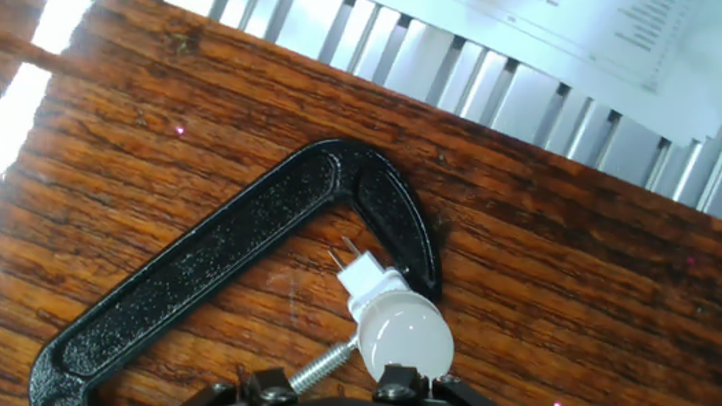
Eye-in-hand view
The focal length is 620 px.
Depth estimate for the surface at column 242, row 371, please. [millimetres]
Around 424 mm
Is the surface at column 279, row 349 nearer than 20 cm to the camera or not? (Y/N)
N
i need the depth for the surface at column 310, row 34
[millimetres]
Around 420 mm
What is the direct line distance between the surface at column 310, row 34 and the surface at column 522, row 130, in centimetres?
Around 15.8 cm
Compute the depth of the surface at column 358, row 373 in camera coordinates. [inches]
Around 16.9 in
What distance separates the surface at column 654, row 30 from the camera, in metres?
Around 0.427 m
